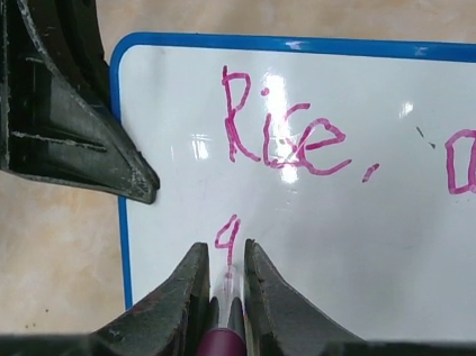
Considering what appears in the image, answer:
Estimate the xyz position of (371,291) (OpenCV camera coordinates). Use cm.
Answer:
(5.6, 4.7, 18.1)

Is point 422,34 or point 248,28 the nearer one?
point 422,34

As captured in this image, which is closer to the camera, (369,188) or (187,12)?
(369,188)

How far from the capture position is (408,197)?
0.545ft

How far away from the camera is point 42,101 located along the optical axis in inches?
9.01

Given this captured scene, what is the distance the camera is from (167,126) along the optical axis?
0.217m

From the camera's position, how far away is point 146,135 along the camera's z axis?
0.226m

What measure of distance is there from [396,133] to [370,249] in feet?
0.159

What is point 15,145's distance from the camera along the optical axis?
22.9 centimetres

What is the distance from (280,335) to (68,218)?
34.6 centimetres

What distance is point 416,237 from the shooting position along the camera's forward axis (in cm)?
16.8

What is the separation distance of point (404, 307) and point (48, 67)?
194mm

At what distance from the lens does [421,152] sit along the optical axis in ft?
0.525

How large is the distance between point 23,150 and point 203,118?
0.103 m

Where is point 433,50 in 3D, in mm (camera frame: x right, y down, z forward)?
(67, -44, 150)

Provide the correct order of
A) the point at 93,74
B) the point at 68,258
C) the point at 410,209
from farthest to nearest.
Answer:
the point at 68,258 → the point at 93,74 → the point at 410,209

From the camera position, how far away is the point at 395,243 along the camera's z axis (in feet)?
0.565
